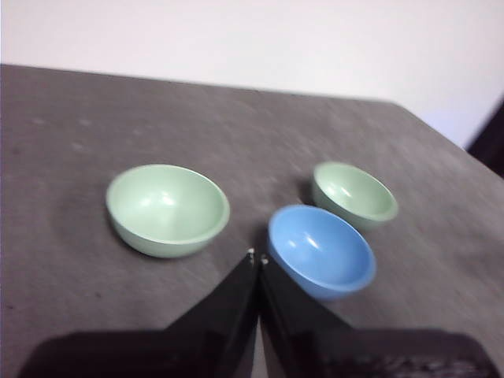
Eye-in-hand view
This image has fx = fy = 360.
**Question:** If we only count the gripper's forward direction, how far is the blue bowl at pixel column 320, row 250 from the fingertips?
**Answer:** Roughly 32 cm

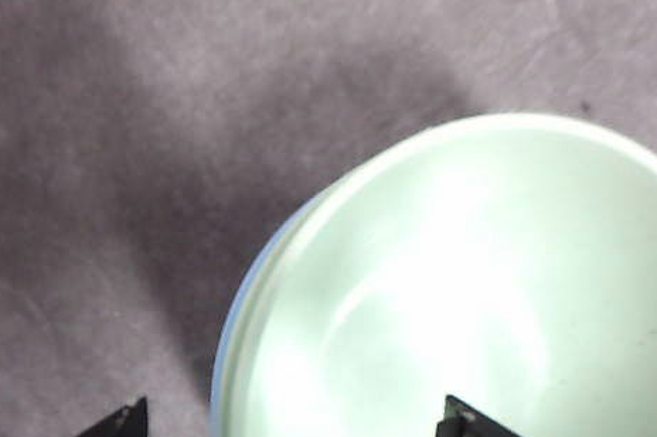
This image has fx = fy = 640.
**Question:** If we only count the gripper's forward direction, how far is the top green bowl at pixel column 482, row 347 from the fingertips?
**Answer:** Roughly 9 cm

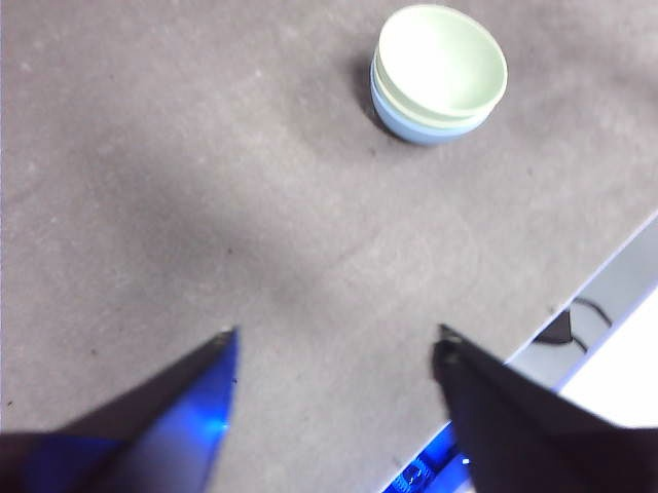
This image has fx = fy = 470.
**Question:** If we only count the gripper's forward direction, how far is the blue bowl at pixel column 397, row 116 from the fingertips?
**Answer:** Roughly 39 cm

